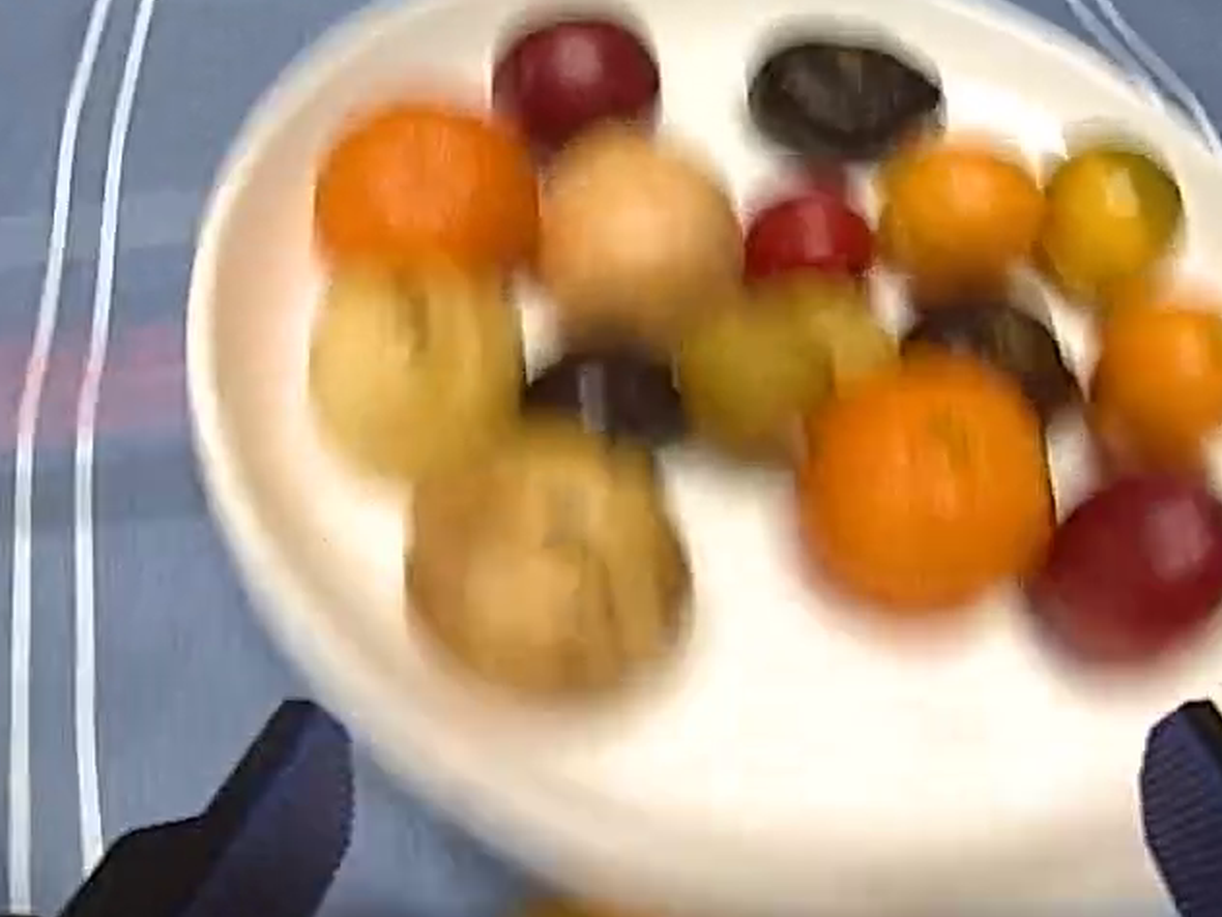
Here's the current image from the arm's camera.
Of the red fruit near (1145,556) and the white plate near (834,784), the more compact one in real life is the red fruit.
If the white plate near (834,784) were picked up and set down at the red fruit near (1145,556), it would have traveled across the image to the right.
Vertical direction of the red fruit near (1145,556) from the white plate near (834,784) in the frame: up
